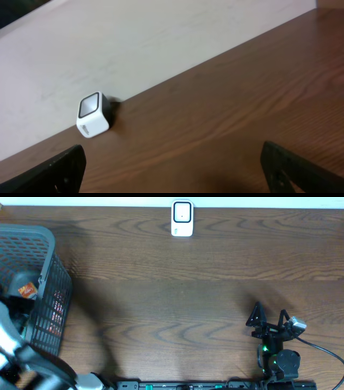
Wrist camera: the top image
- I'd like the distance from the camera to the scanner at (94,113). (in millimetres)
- Roughly 487 mm.
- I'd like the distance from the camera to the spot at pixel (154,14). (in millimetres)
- Roughly 506 mm.
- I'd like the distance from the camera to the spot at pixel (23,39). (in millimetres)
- Roughly 502 mm.
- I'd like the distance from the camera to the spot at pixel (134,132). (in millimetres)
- Roughly 447 mm.
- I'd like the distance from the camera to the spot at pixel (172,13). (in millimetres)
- Roughly 509 mm.
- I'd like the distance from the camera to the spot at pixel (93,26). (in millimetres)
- Roughly 505 mm.
